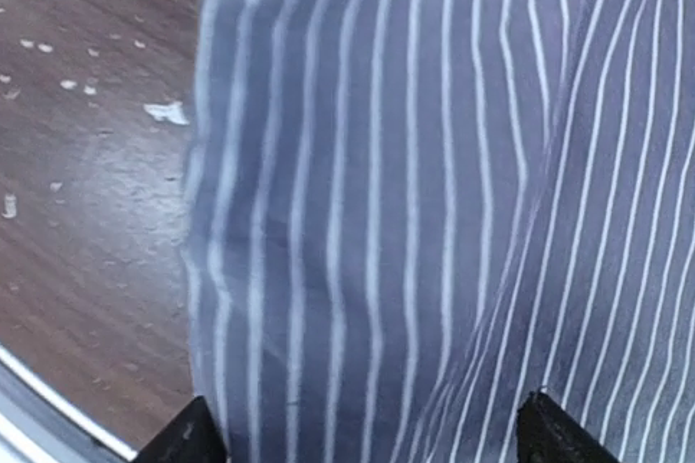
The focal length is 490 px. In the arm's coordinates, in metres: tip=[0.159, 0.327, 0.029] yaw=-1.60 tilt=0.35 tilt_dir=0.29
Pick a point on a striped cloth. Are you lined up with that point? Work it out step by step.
Striped cloth: at (504, 158)
Going straight down, the gripper lands at: (369, 424)
Error right in the picture ≈ 0.027 m
Error up in the picture ≈ 0.055 m
Picture right, in the arm's axes = (cos(yaw), sin(yaw)) = (cos(-1.60), sin(-1.60)) = (-0.029, -1.000)
Picture up, in the arm's axes = (-sin(yaw), cos(yaw)) = (1.000, -0.029)
Move = error right · picture right + error up · picture up = 0.027 · (-0.029, -1.000) + 0.055 · (1.000, -0.029) = (0.054, -0.029) m
Target = tip + move = (0.159, 0.327) + (0.054, -0.029) = (0.213, 0.298) m
Distance to move = √(0.054² + (-0.029)²) = 0.061 m
Lined up (within 0.02 m)? 0.061 ≥ 0.02, so no
